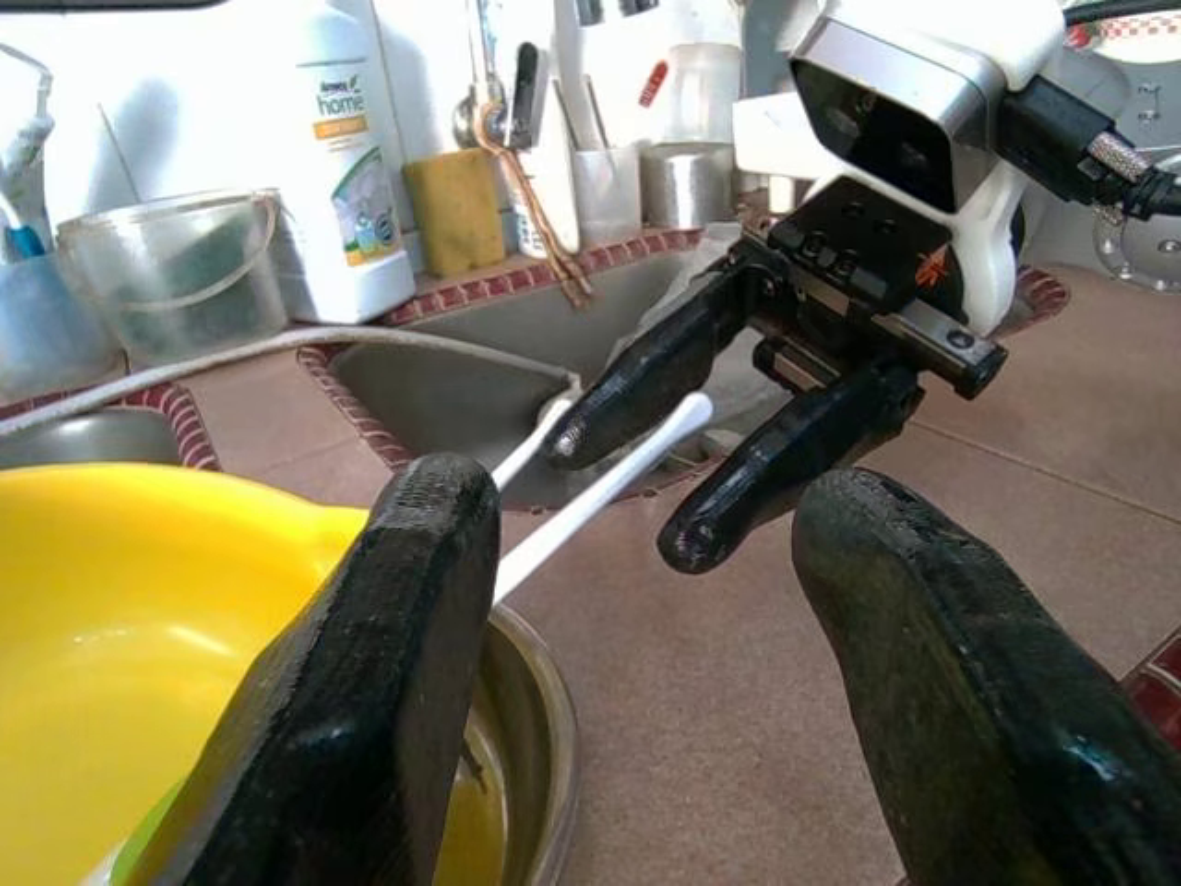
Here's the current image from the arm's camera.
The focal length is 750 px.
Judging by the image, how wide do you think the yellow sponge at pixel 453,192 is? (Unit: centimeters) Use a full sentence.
The estimated width of the yellow sponge at pixel 453,192 is 6.8 centimeters.
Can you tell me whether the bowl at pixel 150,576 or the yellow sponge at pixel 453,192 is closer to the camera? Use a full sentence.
Of the bowl at pixel 150,576 and the yellow sponge at pixel 453,192, the lower depth value goes to the bowl.
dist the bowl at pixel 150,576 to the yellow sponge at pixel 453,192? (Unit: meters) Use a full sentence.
distance from the bowl at pixel 150,576 to the yellow sponge at pixel 453,192 is roughly 0.465 meters
